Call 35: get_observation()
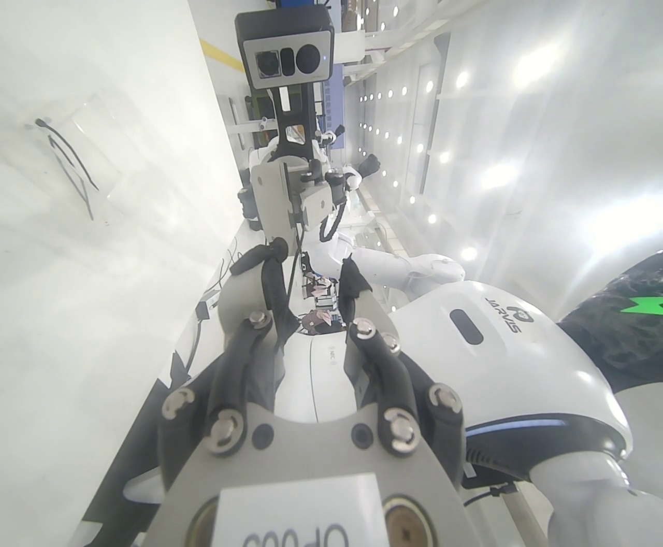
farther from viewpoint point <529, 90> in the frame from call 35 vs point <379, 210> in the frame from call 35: Point <379, 210> in the frame from call 35.
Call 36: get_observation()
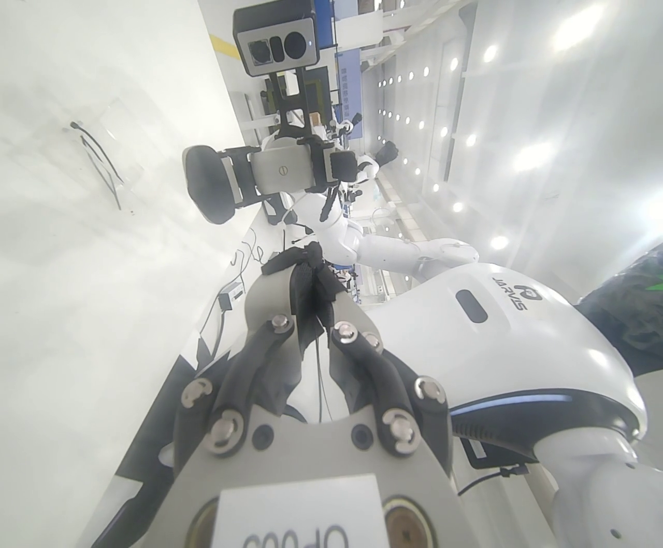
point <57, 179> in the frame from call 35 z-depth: 237 mm.
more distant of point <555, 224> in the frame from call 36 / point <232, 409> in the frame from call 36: Point <555, 224> in the frame from call 36.
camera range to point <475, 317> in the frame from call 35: 369 mm.
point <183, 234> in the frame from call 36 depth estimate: 423 mm.
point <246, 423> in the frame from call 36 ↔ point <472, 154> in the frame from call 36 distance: 5707 mm.
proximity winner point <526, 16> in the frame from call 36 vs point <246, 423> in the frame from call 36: Point <246, 423> in the frame from call 36.
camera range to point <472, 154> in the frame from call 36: 4391 mm.
